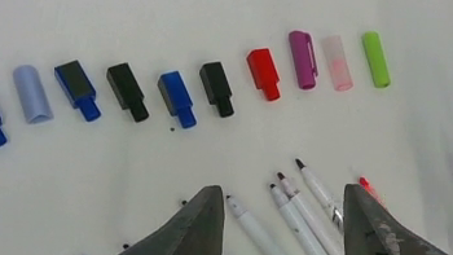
From the fingertips, how far forward (along the gripper axis) is the magenta cap at <300, 42> (cm)? Just the number.
Answer: 18.6
What's the remaining forward stroke to the squarish red cap at <260, 61> (cm)? Just the number.
Answer: 16.2
How far is it from the fingertips to the pen at <309, 242> (cm)? Just the number.
Answer: 15.8
Estimate how far the squarish red cap at <260, 61> sits to the left or right of the gripper tips. [cm] Just the number. Positive means right.
Answer: -1.5
